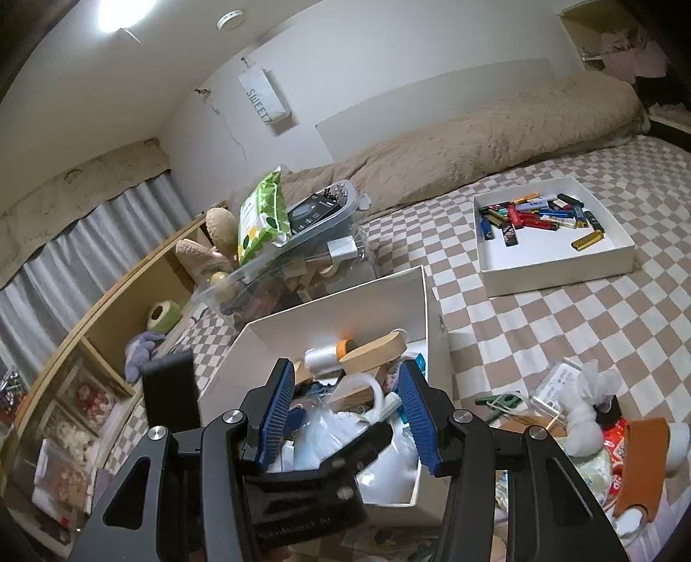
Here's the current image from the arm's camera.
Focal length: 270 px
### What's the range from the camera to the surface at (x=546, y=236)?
38.7 centimeters.

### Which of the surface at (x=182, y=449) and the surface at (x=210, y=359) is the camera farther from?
The surface at (x=210, y=359).

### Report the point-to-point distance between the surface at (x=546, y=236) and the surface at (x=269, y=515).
54.8 centimeters.

